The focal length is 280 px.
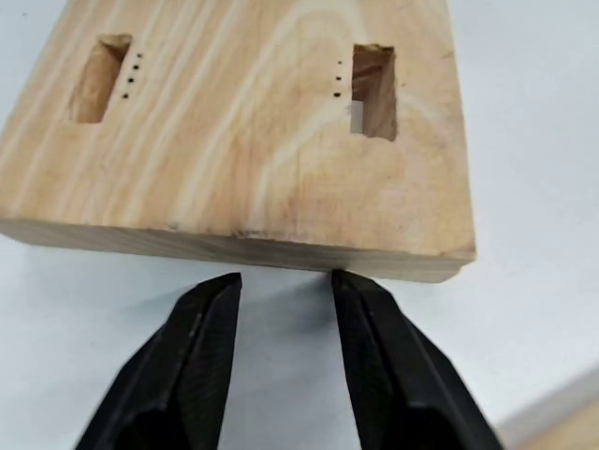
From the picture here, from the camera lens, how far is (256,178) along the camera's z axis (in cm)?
8.5

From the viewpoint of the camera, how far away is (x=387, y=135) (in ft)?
0.310

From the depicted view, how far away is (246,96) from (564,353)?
0.138m

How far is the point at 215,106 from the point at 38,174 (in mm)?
58

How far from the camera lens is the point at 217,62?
0.098 meters

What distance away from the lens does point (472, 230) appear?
79 mm

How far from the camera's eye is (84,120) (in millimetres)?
97

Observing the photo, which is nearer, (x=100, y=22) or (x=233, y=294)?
(x=233, y=294)

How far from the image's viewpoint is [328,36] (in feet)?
0.326

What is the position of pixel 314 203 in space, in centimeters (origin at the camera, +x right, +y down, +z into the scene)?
(0.6, -1.3, 8.2)

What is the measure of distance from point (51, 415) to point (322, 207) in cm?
11.4

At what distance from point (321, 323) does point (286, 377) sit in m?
0.021

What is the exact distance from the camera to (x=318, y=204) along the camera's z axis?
0.082m

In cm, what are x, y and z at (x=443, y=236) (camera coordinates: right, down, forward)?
(4.1, -0.3, 7.9)

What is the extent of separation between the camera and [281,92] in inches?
3.69

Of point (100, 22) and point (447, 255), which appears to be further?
point (100, 22)

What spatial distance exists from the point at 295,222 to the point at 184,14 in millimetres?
91

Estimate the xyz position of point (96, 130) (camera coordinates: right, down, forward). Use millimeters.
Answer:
(-63, -37, 91)

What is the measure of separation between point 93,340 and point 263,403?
65 millimetres

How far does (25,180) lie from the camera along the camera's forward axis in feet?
0.281
